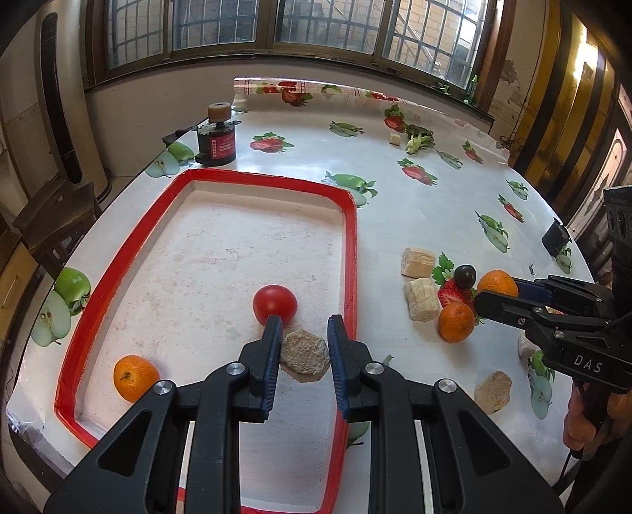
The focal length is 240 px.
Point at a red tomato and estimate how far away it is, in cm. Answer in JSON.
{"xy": [275, 303], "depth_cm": 16.7}
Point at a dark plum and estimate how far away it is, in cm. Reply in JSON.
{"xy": [465, 276], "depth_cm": 21.8}
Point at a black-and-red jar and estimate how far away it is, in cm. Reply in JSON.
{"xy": [216, 138], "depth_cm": 29.3}
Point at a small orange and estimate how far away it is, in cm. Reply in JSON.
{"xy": [135, 378], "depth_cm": 11.3}
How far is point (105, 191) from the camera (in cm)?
139.0
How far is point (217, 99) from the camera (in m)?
1.13
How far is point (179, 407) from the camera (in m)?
0.06
